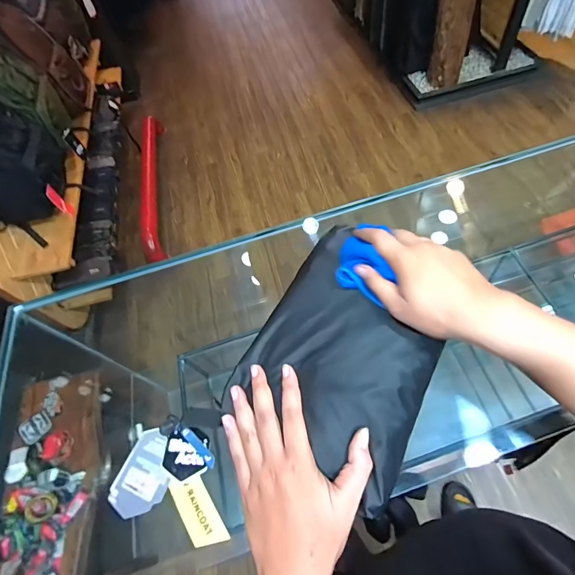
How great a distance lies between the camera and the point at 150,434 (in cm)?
46.5

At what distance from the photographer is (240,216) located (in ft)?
7.51

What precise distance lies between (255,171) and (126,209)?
34.11 inches

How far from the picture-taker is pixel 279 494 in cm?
37.4

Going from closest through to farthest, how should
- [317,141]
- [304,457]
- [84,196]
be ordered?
[304,457] < [84,196] < [317,141]

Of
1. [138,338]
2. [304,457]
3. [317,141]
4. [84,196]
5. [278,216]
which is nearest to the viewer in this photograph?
[304,457]

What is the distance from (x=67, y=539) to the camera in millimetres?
1153

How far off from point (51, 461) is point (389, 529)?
3.308ft

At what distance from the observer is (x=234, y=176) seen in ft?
8.05

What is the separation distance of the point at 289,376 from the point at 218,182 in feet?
7.38

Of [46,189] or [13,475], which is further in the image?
[46,189]

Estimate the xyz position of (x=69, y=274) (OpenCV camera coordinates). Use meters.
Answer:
(-0.932, -0.070, 1.631)

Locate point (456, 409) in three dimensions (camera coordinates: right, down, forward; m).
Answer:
(0.648, 0.453, 1.361)

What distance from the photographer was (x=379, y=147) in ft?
7.81

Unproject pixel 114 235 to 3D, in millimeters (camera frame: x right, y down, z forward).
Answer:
(-858, -275, 1852)

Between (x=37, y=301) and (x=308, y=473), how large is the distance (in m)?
0.54

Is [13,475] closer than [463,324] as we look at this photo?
No

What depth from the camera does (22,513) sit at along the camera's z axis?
117.6 centimetres

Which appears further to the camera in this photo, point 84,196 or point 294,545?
point 84,196

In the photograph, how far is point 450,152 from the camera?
2.15 m

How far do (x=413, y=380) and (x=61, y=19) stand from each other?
254.4 cm

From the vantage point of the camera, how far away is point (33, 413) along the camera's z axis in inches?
52.74

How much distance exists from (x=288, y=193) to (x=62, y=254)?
51.74 inches
